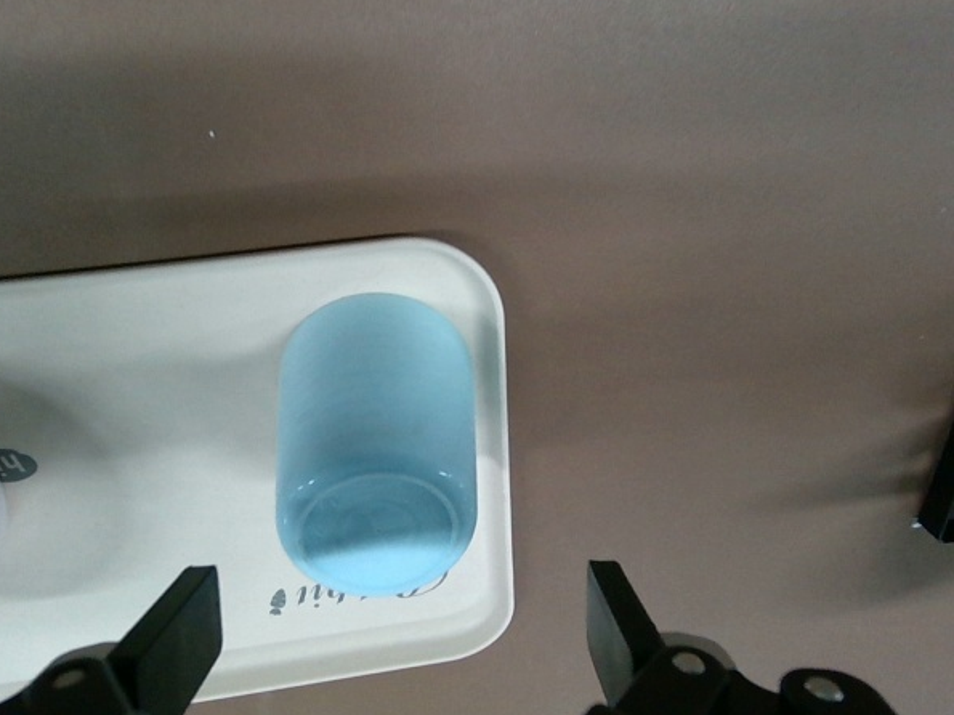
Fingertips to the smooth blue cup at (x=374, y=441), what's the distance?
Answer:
37 millimeters
